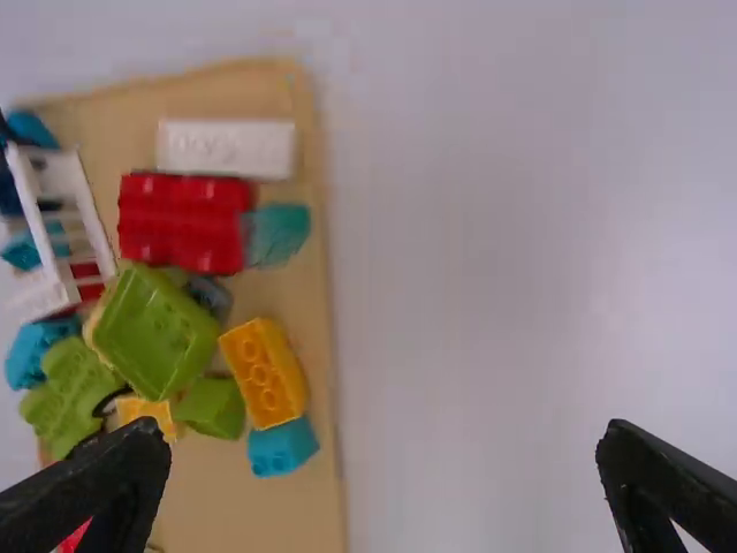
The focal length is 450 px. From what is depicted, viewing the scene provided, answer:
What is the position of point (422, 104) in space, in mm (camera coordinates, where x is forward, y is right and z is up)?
(246, 24, 97)

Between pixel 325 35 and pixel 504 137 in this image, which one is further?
pixel 325 35

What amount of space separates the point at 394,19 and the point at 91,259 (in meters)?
0.264

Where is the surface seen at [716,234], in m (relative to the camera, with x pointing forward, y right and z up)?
(0.210, 0.160, 0.022)

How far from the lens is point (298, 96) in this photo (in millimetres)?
264

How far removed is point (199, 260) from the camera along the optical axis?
26.7 cm

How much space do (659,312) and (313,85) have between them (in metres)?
0.225

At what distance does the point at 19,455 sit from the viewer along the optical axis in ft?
1.301

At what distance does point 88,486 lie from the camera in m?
0.070

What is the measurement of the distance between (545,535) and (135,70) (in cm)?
39.1

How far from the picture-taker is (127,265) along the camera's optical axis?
0.906ft

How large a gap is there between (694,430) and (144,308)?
0.317 m

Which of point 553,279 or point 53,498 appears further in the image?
point 553,279

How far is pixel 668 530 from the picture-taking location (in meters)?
0.080

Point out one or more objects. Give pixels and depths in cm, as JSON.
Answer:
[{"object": "blue brick", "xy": [282, 448], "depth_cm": 26.7}, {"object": "white brick", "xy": [226, 149], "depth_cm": 27.1}, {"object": "green block", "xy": [152, 330], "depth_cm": 28.4}, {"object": "orange-yellow brick", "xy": [265, 372], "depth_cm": 27.0}]

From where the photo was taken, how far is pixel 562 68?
222mm

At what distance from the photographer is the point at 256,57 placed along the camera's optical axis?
0.888 ft

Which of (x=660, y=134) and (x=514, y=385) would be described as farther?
(x=514, y=385)
